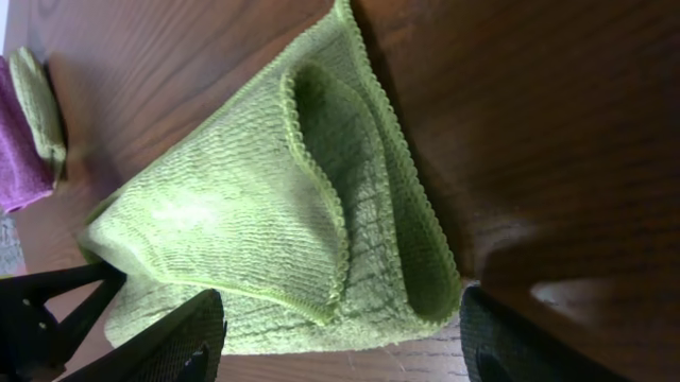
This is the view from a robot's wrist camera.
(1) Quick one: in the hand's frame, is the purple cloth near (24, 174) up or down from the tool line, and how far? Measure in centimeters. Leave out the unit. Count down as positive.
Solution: 6.1
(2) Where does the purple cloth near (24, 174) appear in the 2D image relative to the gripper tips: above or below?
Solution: above
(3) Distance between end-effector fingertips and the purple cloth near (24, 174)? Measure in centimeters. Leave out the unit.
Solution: 41.6
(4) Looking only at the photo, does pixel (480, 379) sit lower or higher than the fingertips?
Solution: lower
